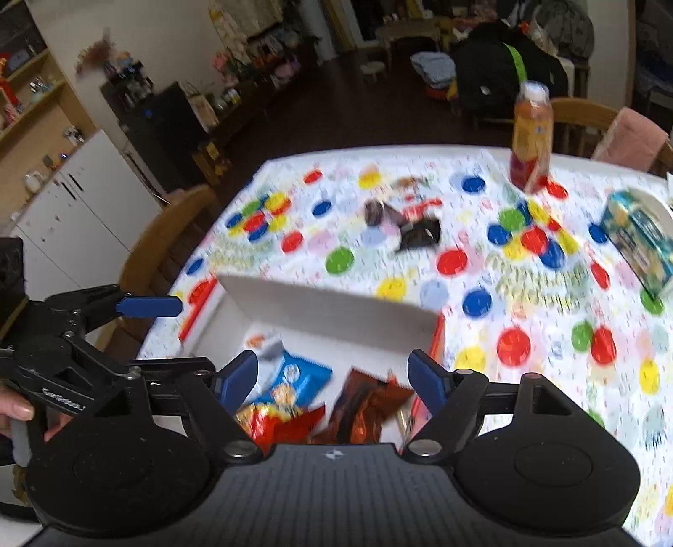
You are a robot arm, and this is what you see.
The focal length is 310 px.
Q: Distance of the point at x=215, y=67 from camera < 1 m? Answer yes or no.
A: no
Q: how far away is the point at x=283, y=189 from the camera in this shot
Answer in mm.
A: 639 mm
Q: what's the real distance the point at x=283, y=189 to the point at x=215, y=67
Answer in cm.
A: 295.3 cm
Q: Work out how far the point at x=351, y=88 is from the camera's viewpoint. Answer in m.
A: 2.754 m
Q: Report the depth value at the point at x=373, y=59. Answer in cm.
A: 326.9 cm
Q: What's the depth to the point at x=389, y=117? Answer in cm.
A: 214.2 cm
